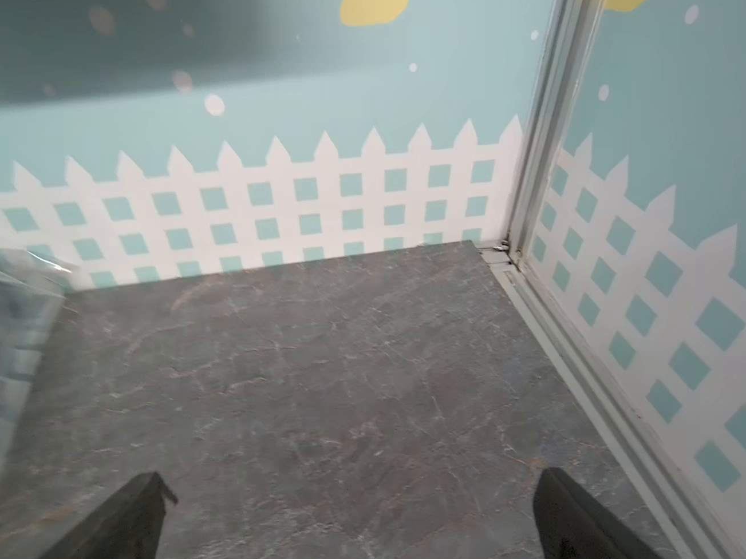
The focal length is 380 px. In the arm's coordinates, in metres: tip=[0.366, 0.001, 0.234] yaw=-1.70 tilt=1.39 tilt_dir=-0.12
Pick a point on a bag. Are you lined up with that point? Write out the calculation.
Bag: at (3, 369)
Where the gripper would land if lowered straight down: below the picture
Gap right in the picture ≈ -0.345 m
Gap up in the picture ≈ 0.199 m
Picture right, in the arm's axes = (cos(yaw), sin(yaw)) = (cos(-1.70), sin(-1.70)) = (-0.129, -0.992)
Picture up, in the arm's axes = (-sin(yaw), cos(yaw)) = (0.992, -0.129)
Move = gap right × picture right + gap up × picture up = -0.345 × (-0.129, -0.992) + 0.199 × (0.992, -0.129) = (0.242, 0.317) m
Target = tip + move = (0.366, 0.001) + (0.242, 0.317) = (0.608, 0.318) m
Length of the move = √(0.242² + 0.317²) = 0.399 m
Lined up (within 0.02 m)? 0.399 ≥ 0.02, so no
